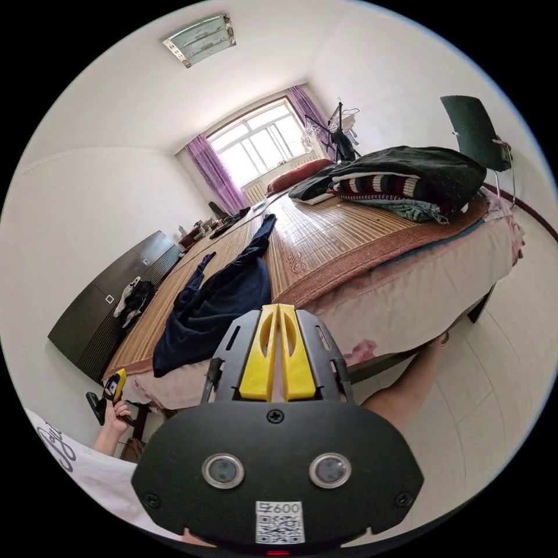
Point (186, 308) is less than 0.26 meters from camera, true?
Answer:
no
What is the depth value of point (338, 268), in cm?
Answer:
I'd say 27.5 centimeters.
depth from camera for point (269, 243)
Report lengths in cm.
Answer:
Roughly 62.9 centimeters.
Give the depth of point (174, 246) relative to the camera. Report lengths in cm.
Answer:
It's 241.2 centimeters away.
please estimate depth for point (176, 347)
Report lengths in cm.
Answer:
I'd estimate 41.4 centimeters.
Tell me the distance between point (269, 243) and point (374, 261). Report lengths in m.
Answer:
approx 0.455 meters
